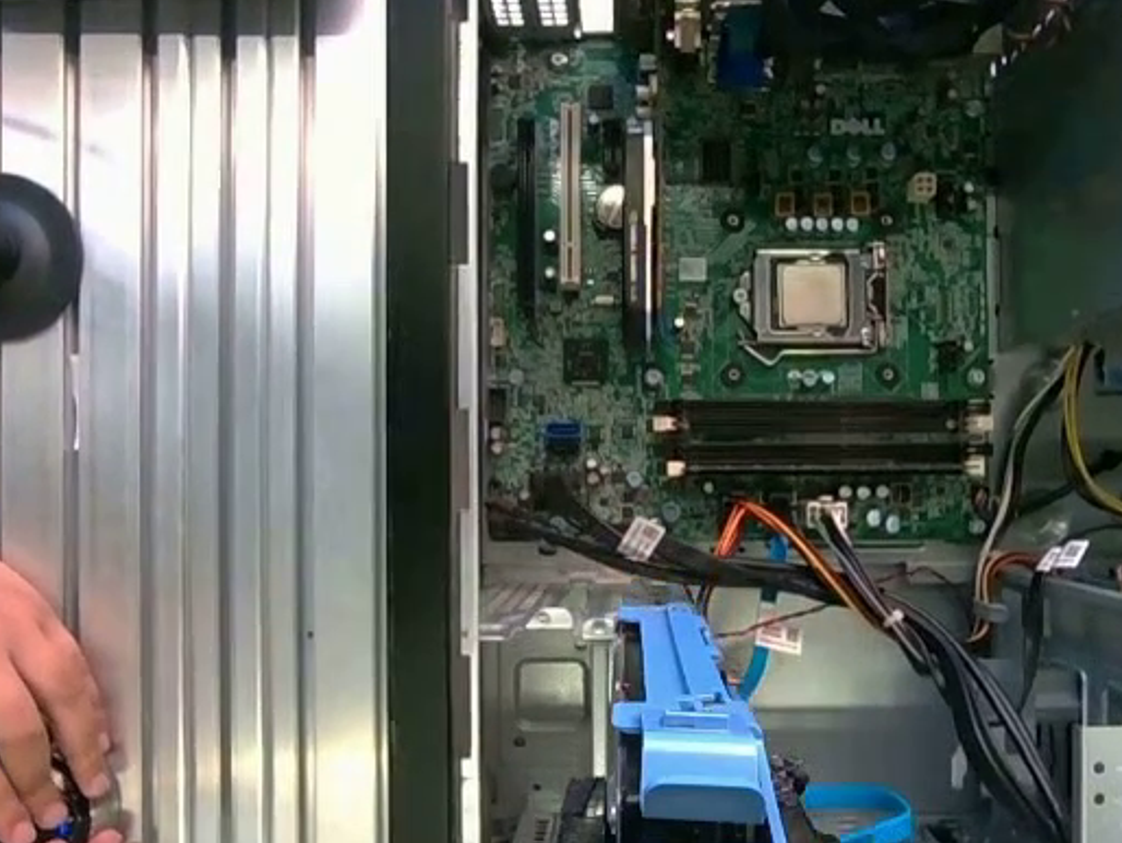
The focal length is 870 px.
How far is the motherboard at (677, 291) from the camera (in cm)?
42.2
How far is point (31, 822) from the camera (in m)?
0.385
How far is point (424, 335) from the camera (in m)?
0.261
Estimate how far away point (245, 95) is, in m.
0.434
